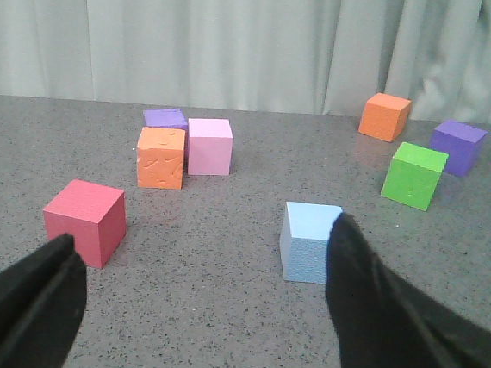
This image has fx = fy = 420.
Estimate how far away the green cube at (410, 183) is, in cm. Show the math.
Physical size ≈ 8.1 cm
Edge pixels: (404, 204), (423, 147)
Size in the image = √((423 - 404)² + (204 - 147)²) = 60 px
Distance = focal length × physical size / size in the image = 420 × 8.1 / 60 = 56.7 cm
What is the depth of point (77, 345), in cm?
36.1
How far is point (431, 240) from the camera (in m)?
0.513
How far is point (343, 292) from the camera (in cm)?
10.1
